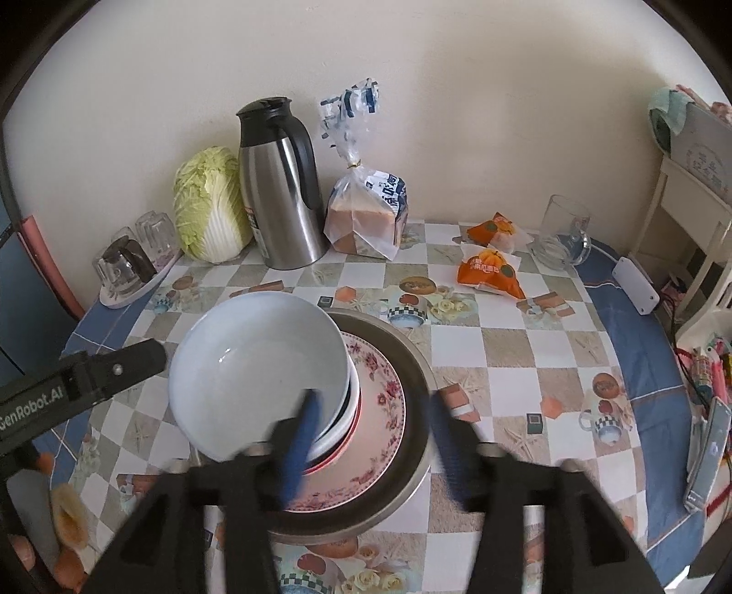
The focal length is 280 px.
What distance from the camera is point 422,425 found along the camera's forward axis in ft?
0.700

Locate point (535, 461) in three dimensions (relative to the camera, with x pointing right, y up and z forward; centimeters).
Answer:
(17.1, -14.5, 23.0)

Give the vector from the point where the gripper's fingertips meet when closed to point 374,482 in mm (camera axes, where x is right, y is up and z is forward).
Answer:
(1, -82, 54)

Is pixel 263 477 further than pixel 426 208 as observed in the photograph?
No

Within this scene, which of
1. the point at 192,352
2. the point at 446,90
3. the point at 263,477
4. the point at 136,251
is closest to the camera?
the point at 263,477

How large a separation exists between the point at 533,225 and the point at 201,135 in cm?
71.8

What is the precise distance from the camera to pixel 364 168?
1.229 feet

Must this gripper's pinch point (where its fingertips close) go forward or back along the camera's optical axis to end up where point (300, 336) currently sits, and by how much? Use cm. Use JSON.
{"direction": "forward", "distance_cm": 5.7}

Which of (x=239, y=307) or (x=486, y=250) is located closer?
(x=239, y=307)

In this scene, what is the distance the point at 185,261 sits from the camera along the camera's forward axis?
49.9cm

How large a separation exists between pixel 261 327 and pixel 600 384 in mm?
396

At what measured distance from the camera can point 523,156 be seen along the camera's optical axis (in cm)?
39.7

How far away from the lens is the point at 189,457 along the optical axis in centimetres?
24.7

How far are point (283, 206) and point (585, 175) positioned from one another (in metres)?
0.574

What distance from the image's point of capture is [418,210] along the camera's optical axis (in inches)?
20.30

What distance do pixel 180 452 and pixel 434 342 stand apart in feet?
1.120

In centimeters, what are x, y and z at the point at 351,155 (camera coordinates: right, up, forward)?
(-2.8, 23.9, 35.1)

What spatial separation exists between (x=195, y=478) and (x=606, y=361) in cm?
44.8

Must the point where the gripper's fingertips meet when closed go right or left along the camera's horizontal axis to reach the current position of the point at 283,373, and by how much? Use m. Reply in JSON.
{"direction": "left", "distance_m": 0.058}

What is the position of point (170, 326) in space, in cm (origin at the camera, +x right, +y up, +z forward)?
(-33.4, -0.7, 38.2)

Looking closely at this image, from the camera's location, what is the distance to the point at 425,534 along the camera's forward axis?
198 millimetres

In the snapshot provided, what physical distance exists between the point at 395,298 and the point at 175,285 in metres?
0.419

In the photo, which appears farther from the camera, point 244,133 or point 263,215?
point 263,215

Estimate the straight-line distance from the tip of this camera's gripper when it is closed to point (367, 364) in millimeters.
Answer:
143

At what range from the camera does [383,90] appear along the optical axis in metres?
0.348

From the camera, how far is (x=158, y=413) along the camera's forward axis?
28.3cm

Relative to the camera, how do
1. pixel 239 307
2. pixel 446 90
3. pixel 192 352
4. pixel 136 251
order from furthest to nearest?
pixel 136 251, pixel 446 90, pixel 239 307, pixel 192 352
